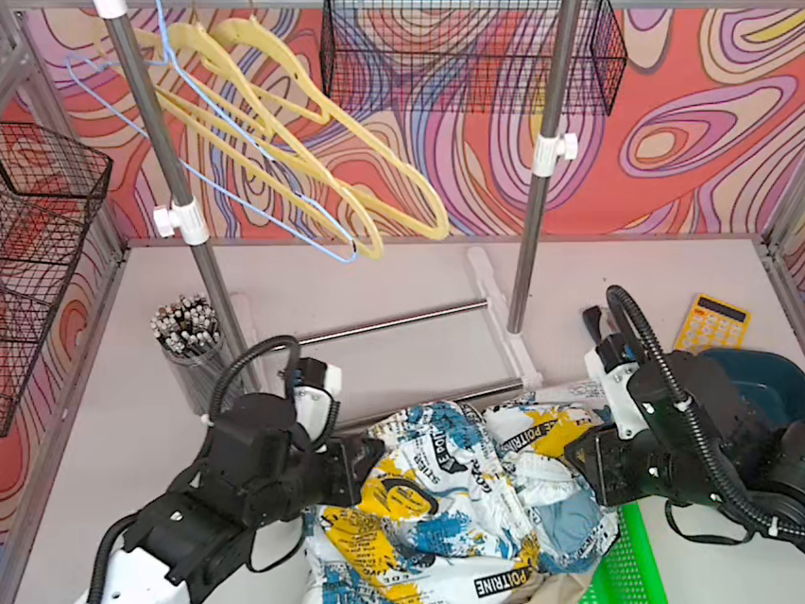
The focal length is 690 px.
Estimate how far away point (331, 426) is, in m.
0.644
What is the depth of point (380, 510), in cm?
73.2
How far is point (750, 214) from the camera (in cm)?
124.0
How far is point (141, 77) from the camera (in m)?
0.590
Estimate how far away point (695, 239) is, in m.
1.270
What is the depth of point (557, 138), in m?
0.764
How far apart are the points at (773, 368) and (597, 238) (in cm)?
39.8
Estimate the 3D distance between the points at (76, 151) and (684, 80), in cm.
85.3
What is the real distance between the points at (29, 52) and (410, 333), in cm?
66.5
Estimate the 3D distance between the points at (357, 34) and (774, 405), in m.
0.803
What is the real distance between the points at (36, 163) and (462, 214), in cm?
66.8
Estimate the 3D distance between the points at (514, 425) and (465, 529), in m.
0.147
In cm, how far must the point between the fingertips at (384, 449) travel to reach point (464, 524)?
11.8
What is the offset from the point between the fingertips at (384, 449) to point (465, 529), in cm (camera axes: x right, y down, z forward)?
9.0, 8.8, -0.3
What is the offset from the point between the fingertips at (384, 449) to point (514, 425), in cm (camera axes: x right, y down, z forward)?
15.6, -1.2, 8.1
